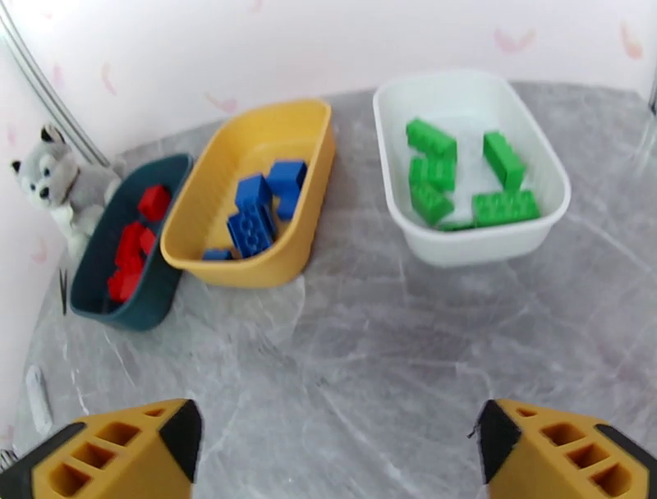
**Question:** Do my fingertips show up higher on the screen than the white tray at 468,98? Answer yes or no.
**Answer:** no

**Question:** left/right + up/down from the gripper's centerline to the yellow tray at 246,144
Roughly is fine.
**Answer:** left 5 inches, up 0 inches

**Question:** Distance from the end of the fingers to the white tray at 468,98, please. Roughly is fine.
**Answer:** ~16 inches

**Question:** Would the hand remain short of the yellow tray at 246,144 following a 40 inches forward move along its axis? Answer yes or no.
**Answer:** no

